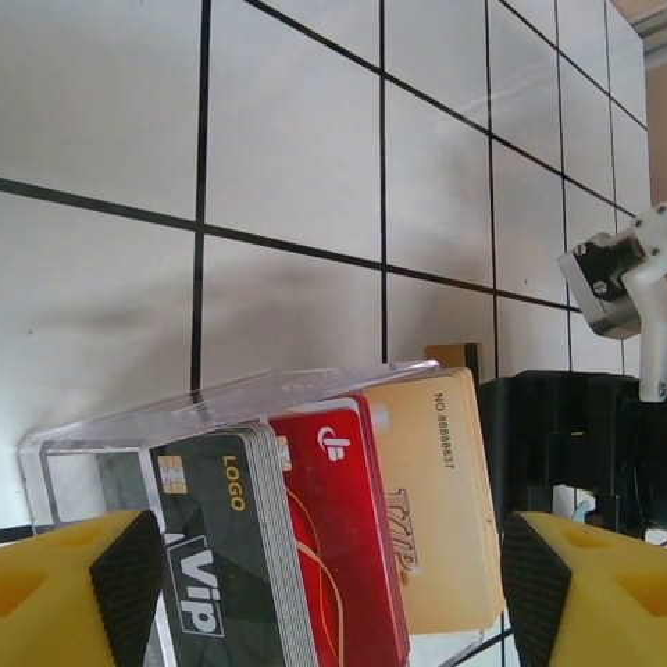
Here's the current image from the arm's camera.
[INFO] gripper lateral delta to the tan card at (432, 464): Right 33 millimeters.
[INFO] the red card at (334, 485) distance along gripper axis: 59 millimeters.
[INFO] distance from camera to the tan card at (432, 464): 176 millimeters.
